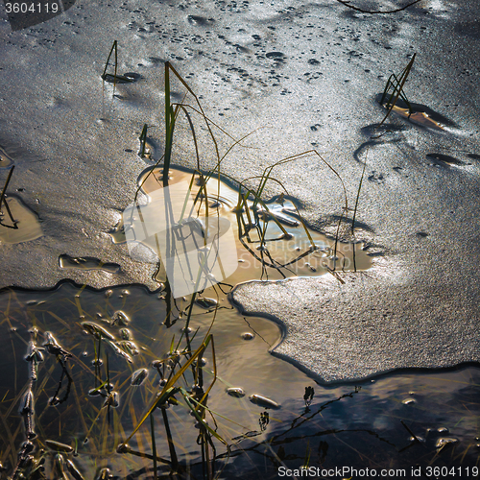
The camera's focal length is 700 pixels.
<question>Distance from camera: which is greater, the dry grass blade seen at x=171, y=385 or the clump of grass seen at x=396, y=90?</question>
<answer>The clump of grass</answer>
<question>Distance from camera: which is greater, pixel x=334, y=120 or pixel x=195, y=283?</question>
<answer>Pixel x=334, y=120</answer>
<question>Tell me the distance from the camera to pixel x=474, y=362.</question>
<answer>Approx. 122cm</answer>
<question>Tell me if pixel x=391, y=380 is beyond 80cm from the camera. Reply YES or NO.</question>
<answer>YES</answer>
<question>Roughly how far is the clump of grass seen at x=396, y=90 from the dry grass blade seen at x=171, y=385 in the actual scene?</question>
<answer>Approx. 106cm</answer>
